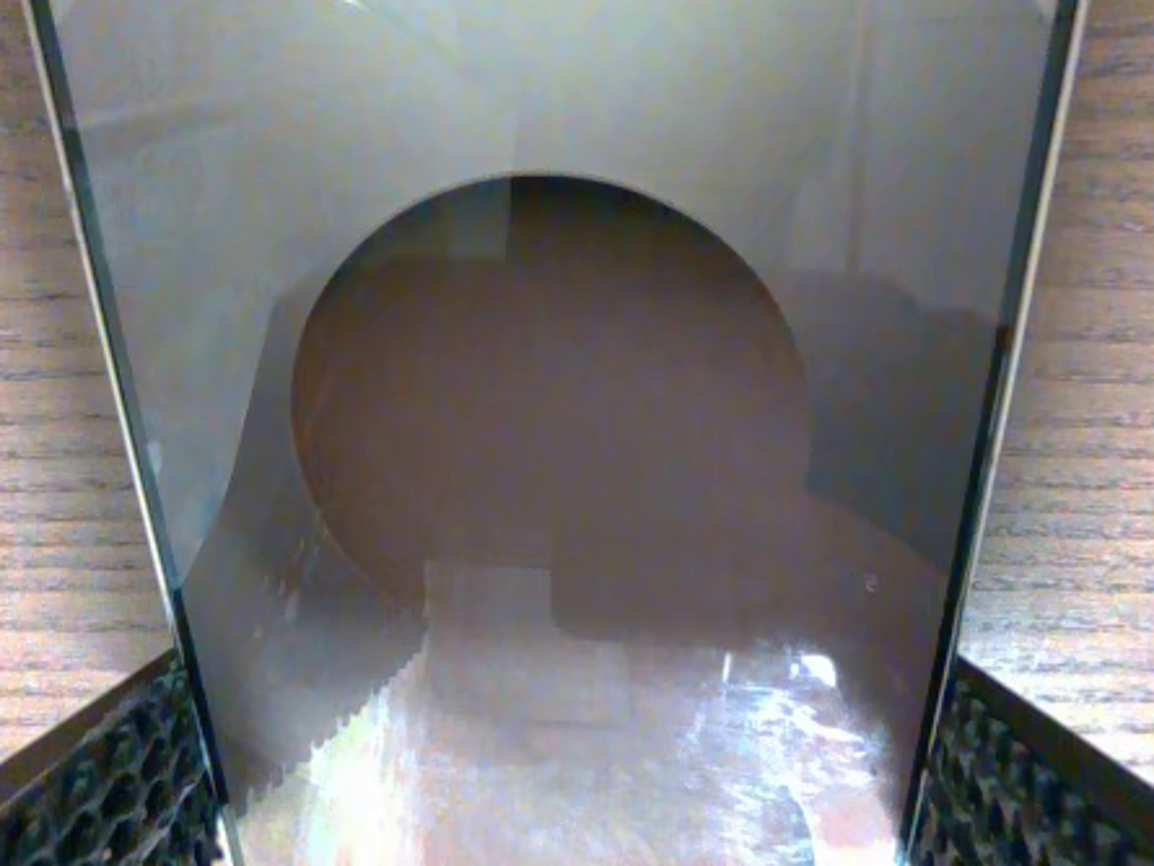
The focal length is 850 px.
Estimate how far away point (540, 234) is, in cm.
6.8
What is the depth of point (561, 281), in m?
0.069
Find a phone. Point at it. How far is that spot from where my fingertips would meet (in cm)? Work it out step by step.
Where the fingertips would meet: at (579, 698), depth ≈ 9.5 cm
Phone: at (561, 208), depth ≈ 6.7 cm
Forward = object depth − fingertip depth = 6.7 − 9.5 = -2.8 cm
Right of the fingertips ≈ -0.1 cm
Down from the fingertips ≈ -4.9 cm
Straight-line distance = √(forward² + right² + down²) = √((-2.8)² + (-0.1)² + (-4.9)²) = 5.6 cm
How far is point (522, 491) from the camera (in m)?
0.076
